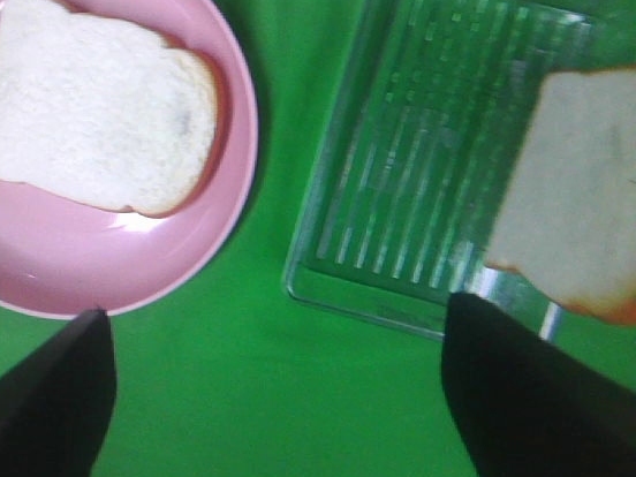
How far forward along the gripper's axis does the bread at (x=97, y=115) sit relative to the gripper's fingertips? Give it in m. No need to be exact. 0.21 m
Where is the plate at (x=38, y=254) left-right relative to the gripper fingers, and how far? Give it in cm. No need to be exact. left 13 cm
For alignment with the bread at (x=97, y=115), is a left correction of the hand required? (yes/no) yes
